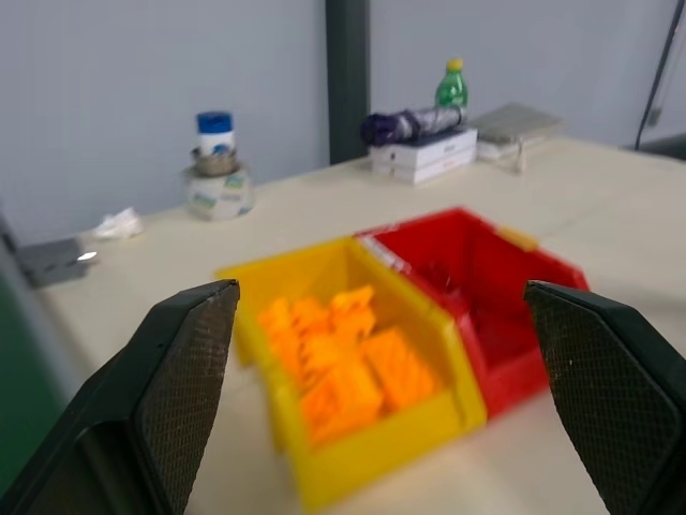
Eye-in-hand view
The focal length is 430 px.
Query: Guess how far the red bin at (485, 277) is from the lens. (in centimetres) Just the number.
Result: 38.0
